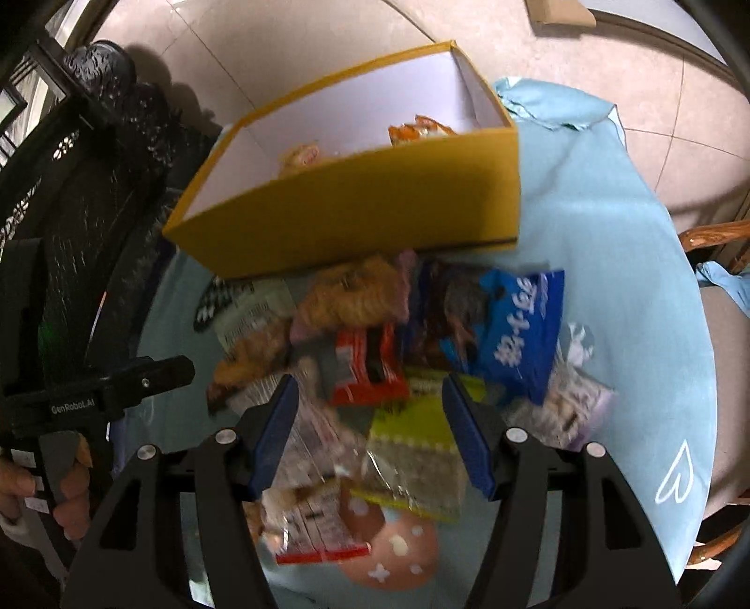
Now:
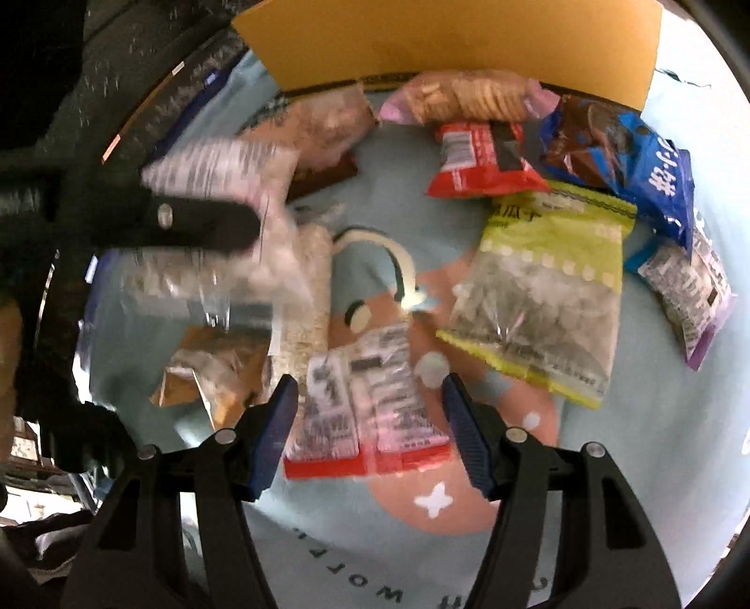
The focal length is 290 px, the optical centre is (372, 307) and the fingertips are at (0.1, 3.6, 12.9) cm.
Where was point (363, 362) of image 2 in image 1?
[312, 514]
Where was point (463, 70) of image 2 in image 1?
[347, 267]
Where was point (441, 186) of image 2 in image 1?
[338, 398]
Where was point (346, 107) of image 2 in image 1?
[272, 338]
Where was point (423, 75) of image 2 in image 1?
[316, 283]
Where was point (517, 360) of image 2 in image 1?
[401, 501]
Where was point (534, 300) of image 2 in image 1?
[404, 467]
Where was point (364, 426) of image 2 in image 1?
[319, 544]
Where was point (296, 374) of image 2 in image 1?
[278, 521]
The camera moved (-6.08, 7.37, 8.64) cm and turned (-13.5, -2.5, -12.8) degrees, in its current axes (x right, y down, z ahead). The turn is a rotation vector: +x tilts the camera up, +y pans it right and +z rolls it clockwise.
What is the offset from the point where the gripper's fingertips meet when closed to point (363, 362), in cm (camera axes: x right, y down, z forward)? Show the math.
In image 1: (312, 514)
Lens distortion: too large to triangulate
Estimated depth ≈ 13.7 cm
Right of the camera = (x - centre x) · depth / focal length = (363 - 372) · 13.7 / 290 = -0.4 cm
Down from the camera = (y - centre y) · depth / focal length = (362 - 307) · 13.7 / 290 = 2.6 cm
Offset = (right, down, depth) - fingertips = (-0.4, 2.6, 13.7) - (0.1, 3.6, 12.9) = (-0.5, -1.0, 0.8) cm
Between the fingers? maybe
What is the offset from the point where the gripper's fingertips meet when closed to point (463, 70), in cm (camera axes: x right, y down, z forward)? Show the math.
In image 1: (347, 267)
Lens distortion: too large to triangulate
Estimated depth ≈ 15.5 cm
Right of the camera ≈ 6.9 cm
Down from the camera ≈ -18.0 cm
Offset = (right, down, depth) - fingertips = (6.9, -18.0, 15.5) - (0.1, 3.6, 12.9) = (6.8, -21.6, 2.6) cm
Between the fingers? no
